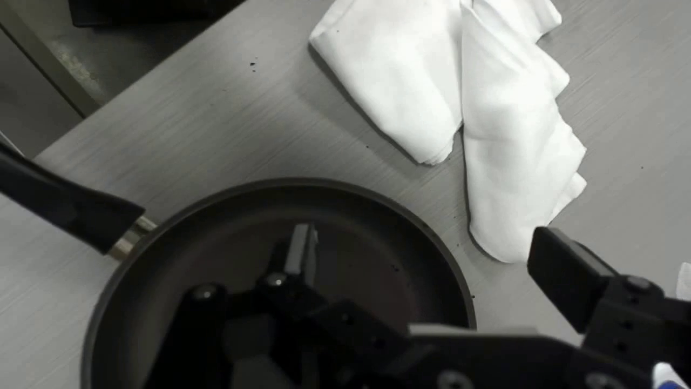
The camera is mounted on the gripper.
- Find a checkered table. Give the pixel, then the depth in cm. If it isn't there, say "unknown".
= unknown
- Say the depth of the white cloth located at (500,119). Measure in cm. Just the number. If it isn't there, say "unknown".
= 34.4
- Does the surface at (150,228) fall at a range of less than 70 cm from the camera? (yes/no)
= yes
- Camera distance of the surface at (326,201) in cm? Just the number.
= 32.9
